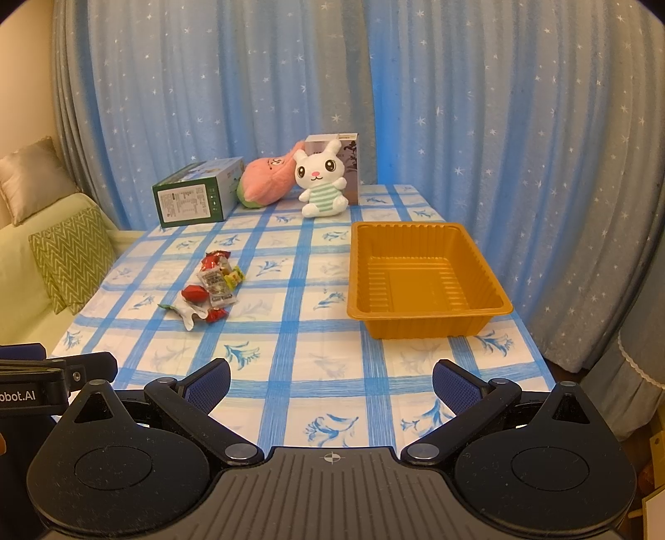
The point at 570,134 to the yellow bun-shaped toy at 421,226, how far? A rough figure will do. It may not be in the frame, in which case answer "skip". skip
What's the distance from my viewpoint to the white rabbit plush? A rough figure will do. It may not be in the frame, in which case answer "skip". ~29 in
Camera-wise, the point at 570,164 or the point at 109,175, which is closer? the point at 570,164
Find the pink plush. Give the pixel, then the depth in inches. It may not be in the frame, in which case answer "skip". 270,179, 32 in
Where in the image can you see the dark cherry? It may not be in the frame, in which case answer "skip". skip
Which one is closer up, the point at 247,91 or the point at 350,30? the point at 350,30
